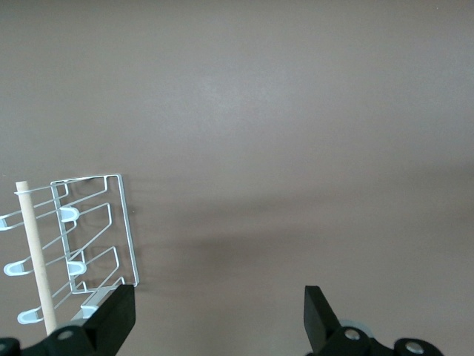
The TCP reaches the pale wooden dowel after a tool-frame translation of 27.0 centimetres to the left, 3.8 centimetres up and 20.7 centimetres forward.
